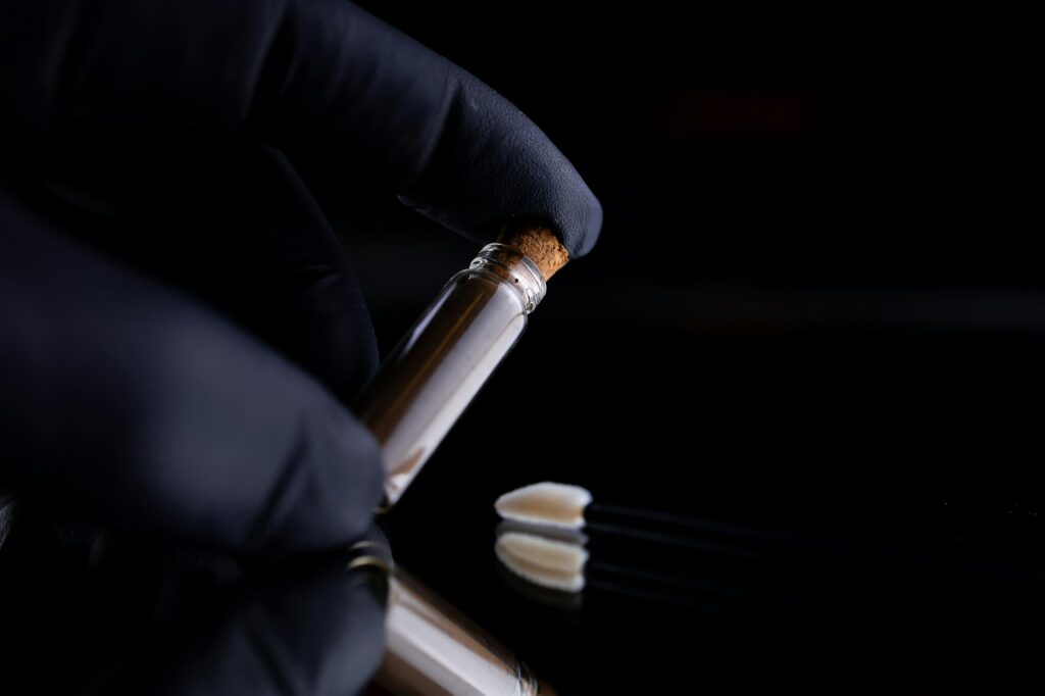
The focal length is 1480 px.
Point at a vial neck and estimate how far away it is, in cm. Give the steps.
Location: (512, 271)
Edge pixels: (481, 249), (543, 296)
Size in pixels = √((543 − 481)² + (296 − 249)²) = 78 px
True size ≈ 1.0 cm
Depth = focal length × true size ÷ size in pixels = 1480 × 1.0 ÷ 78 = 19.0 cm
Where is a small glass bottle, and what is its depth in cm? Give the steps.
Location: (449, 357)
Edge pixels: (385, 506), (543, 230)
Size in pixels = √((543 − 385)² + (506 − 230)²) = 318 px
True size ≈ 3.9 cm
Depth = focal length × true size ÷ size in pixels = 1480 × 3.9 ÷ 318 = 18.2 cm
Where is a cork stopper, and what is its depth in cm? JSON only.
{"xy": [537, 247], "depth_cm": 19.8}
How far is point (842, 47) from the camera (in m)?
0.278
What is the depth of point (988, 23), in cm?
27.2
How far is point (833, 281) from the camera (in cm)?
28.8
